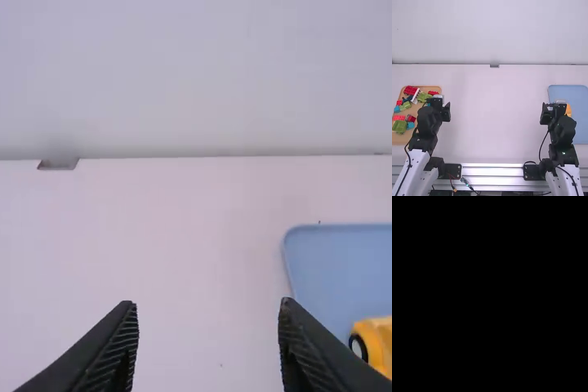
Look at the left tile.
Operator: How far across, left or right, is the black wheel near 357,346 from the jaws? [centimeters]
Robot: right by 14.2 cm
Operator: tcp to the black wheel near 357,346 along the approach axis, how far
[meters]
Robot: 0.138 m
